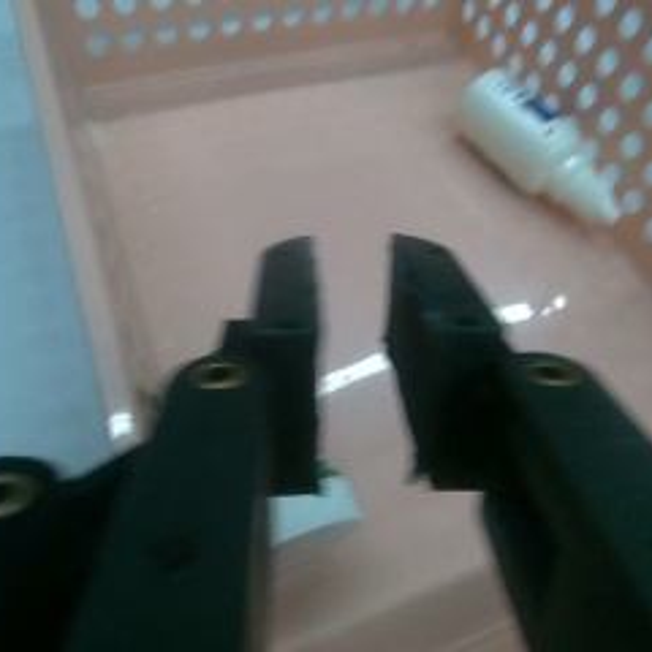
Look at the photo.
Seen from the camera, the white dropper bottle at (539, 145) lies at a depth of 9.4 inches.
The overall length of the white dropper bottle at (539, 145) works out to 3.3 inches.
